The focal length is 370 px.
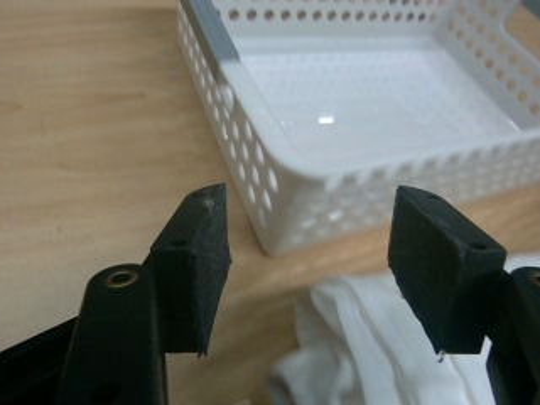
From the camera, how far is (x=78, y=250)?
17.5cm

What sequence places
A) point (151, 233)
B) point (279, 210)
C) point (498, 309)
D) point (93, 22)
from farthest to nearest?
point (93, 22) → point (151, 233) → point (279, 210) → point (498, 309)

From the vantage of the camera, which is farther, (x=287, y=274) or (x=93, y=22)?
(x=93, y=22)

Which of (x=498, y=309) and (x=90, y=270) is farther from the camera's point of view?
(x=90, y=270)

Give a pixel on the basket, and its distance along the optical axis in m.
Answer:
(324,120), 0.266 m

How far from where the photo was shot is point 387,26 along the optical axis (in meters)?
0.34

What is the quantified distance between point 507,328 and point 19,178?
21.7 centimetres

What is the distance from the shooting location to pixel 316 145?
25.0cm

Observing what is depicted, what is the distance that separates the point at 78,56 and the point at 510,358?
286 mm

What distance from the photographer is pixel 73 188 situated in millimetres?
193

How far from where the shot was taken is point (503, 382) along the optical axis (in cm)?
6.7

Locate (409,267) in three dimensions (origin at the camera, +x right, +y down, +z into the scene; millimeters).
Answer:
(35, 16, 92)

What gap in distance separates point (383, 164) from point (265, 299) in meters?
0.09

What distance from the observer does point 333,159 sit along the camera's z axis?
0.25 meters

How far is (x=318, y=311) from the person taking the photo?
180 mm

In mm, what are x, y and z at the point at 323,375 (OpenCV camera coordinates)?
(24, 77, 161)

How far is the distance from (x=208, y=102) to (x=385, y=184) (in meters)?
0.12

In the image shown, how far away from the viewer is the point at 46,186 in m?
0.19
